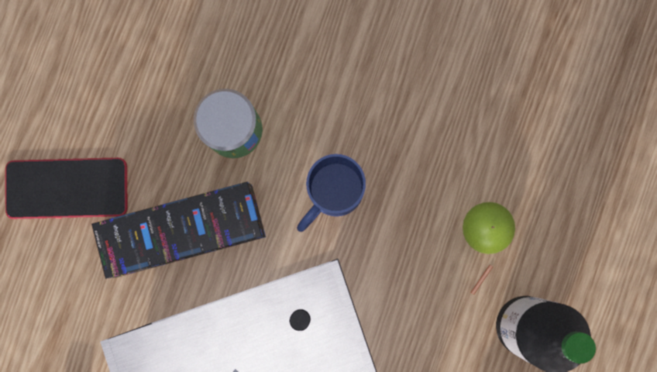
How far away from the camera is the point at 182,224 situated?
1248 mm

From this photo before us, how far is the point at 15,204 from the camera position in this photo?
1.314m

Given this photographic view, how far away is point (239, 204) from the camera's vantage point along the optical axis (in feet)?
4.096

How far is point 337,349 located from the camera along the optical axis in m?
1.056

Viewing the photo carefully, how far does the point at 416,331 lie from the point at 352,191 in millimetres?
194

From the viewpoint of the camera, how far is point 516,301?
1258 mm

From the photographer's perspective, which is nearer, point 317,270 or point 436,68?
point 317,270

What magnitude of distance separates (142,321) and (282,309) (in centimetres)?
31.7

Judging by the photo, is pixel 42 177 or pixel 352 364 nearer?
pixel 352 364

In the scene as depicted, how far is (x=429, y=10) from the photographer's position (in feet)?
4.364

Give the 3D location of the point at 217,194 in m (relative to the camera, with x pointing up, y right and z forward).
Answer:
(-0.010, -0.135, 1.250)

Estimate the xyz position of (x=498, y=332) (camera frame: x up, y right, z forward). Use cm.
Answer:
(-18.2, 21.2, 128.5)

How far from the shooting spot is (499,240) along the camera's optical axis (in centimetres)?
125.5

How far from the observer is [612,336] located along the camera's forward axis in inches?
51.21

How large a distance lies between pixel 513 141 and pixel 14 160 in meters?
0.640

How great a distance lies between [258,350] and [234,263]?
0.270 metres
